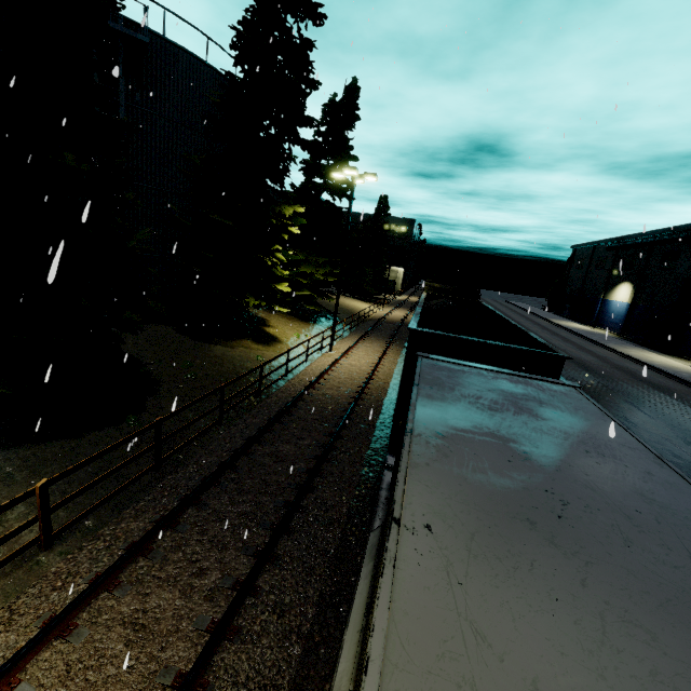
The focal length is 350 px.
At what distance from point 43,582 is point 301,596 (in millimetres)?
4083

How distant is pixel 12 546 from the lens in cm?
579

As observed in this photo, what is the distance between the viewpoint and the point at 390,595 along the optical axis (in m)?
1.54

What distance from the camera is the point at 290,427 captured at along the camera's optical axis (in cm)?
1120

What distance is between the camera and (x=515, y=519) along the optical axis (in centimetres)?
216

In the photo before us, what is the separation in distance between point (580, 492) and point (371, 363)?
17.0m

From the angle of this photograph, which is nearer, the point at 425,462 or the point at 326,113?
the point at 425,462

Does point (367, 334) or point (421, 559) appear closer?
point (421, 559)

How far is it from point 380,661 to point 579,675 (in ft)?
2.57

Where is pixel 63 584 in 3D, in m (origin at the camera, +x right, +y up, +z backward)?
(-4.43, -3.76, -5.43)

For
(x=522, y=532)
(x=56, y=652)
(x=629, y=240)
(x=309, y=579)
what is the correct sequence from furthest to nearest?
(x=629, y=240)
(x=309, y=579)
(x=56, y=652)
(x=522, y=532)

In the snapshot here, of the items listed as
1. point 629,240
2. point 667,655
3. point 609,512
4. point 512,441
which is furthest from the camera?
point 629,240

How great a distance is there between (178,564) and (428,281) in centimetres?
1768

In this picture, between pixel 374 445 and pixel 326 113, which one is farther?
pixel 326 113

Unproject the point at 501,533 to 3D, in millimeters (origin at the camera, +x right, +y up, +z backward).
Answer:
(912, -1101, -2020)

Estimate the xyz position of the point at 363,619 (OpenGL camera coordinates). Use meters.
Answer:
(0.20, -3.02, -3.81)

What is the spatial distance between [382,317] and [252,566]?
1215 inches

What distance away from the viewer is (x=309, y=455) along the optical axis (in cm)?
978

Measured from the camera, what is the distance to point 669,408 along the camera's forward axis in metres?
20.2

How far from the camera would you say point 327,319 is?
28.2 metres

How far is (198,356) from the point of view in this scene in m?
14.2

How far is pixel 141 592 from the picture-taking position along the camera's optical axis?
5.45 m

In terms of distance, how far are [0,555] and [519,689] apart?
312 inches
